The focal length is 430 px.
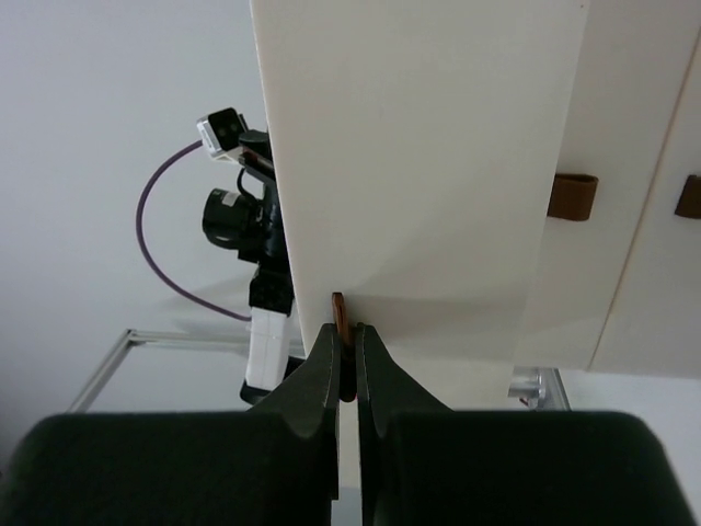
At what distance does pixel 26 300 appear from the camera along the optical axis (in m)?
1.081

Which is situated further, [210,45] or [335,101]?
[210,45]

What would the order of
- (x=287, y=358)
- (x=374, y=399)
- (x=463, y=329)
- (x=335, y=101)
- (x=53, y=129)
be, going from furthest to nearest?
(x=53, y=129), (x=287, y=358), (x=463, y=329), (x=335, y=101), (x=374, y=399)

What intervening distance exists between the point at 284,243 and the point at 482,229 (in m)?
0.415

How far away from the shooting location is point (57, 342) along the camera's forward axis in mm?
1164

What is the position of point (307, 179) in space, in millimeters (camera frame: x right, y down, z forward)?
(-14, -24, 118)

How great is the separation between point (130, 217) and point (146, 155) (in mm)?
161

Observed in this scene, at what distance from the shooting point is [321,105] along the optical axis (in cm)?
10.6

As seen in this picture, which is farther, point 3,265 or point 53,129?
point 3,265

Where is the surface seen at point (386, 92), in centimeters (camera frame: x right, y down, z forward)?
(0.7, -4.2, 10.3)

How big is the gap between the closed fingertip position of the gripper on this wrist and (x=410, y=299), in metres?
0.024

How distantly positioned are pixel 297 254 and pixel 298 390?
56mm

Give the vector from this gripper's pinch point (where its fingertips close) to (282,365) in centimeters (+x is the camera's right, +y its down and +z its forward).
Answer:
(-11.4, 12.7, 51.0)

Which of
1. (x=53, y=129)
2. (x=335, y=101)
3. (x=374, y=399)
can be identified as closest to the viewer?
(x=374, y=399)

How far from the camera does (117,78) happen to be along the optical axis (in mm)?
760

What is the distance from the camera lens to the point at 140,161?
0.849 metres

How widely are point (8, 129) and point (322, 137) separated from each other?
3.310ft

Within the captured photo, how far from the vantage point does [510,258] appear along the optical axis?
0.418 ft

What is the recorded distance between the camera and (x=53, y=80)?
2.528ft

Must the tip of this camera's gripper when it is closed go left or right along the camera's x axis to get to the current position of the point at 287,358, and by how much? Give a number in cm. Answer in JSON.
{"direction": "left", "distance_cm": 10.7}

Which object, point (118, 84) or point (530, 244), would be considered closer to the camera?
point (530, 244)

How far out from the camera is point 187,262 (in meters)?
0.980

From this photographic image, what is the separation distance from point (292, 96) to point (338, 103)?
0.037 ft

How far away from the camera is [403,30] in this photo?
9.5 cm

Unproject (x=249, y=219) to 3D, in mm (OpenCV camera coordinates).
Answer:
(-129, -57, 507)

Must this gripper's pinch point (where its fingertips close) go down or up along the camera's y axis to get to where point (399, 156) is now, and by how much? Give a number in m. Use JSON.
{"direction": "up", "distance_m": 0.051}
